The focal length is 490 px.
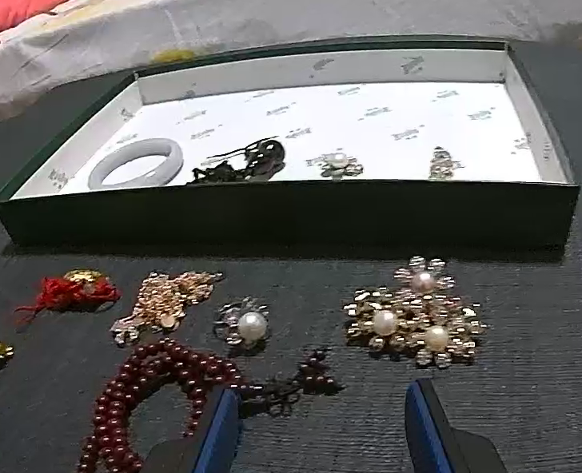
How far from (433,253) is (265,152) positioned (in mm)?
120

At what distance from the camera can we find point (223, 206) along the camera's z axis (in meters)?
0.227

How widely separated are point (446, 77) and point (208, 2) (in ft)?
1.310

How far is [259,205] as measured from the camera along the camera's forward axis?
8.73 inches

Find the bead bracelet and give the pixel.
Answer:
(151,382)

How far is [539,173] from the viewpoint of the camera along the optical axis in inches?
9.64

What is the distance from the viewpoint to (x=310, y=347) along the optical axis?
18.4 centimetres

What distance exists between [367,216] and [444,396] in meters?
0.088

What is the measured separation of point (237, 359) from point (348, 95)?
24.5 centimetres

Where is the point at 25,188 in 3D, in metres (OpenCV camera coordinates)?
(-0.181, -0.036, 0.297)

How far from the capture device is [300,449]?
5.92 inches

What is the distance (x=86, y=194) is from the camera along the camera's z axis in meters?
0.241

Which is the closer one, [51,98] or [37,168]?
[37,168]

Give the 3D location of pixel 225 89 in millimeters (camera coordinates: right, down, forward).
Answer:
(-58, -128, 411)

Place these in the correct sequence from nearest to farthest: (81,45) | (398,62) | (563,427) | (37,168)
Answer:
1. (563,427)
2. (37,168)
3. (398,62)
4. (81,45)

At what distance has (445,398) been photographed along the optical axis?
0.506 feet

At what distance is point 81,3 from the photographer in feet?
3.440

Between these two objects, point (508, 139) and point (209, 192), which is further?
point (508, 139)
